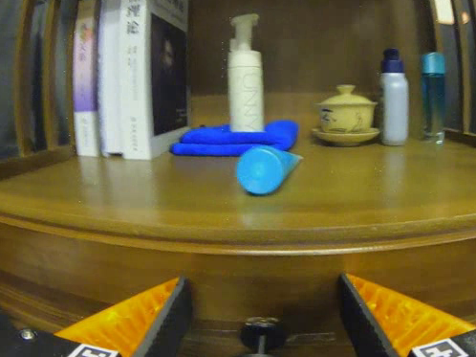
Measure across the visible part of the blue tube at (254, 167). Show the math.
Physical size ≈ 3.4 cm
Endpoints: (237, 162), (286, 179)
Size in the image = √((286 − 237)² + (179 − 162)²) = 52 px
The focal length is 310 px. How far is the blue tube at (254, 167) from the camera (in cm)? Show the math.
Depth = focal length × physical size / size in the image = 310 × 3.4 / 52 = 20.3 cm
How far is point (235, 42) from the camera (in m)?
0.386
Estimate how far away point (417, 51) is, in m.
0.457
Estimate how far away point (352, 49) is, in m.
0.467
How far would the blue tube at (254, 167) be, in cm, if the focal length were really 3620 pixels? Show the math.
Depth = focal length × physical size / size in the image = 3620 × 3.4 / 52 = 236.7 cm
